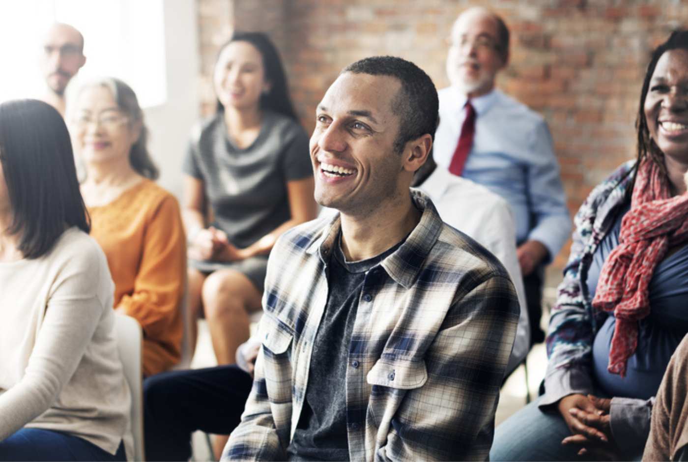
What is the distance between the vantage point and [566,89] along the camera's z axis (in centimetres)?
458

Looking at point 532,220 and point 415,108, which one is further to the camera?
point 532,220

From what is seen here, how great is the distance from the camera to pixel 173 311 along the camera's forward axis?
2.30m

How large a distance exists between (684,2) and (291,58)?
89.7 inches

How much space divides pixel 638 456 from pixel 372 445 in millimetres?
633

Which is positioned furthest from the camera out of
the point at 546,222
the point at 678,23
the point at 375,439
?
the point at 678,23

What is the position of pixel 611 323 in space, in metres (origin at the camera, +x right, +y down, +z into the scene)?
(0.59, 0.20, 1.78)

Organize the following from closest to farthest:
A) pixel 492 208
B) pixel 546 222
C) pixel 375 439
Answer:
pixel 375 439 → pixel 492 208 → pixel 546 222

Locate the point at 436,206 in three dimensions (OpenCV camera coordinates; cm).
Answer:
(24, -6, 207)

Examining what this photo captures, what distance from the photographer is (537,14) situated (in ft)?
14.9

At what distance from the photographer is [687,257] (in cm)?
166

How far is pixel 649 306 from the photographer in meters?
1.69

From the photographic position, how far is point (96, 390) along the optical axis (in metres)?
1.75

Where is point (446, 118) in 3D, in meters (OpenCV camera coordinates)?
(0.39, -0.43, 3.05)

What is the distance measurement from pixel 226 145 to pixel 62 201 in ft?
4.64

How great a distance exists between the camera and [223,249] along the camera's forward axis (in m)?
2.93

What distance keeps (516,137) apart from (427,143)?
1571 millimetres

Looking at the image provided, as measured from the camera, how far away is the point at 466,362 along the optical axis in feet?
4.46

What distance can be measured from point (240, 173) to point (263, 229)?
23 cm

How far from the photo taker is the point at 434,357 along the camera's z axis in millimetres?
1376

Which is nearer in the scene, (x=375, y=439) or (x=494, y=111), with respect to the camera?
(x=375, y=439)

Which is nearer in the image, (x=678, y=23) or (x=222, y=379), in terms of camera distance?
(x=222, y=379)

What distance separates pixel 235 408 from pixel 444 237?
34.2 inches
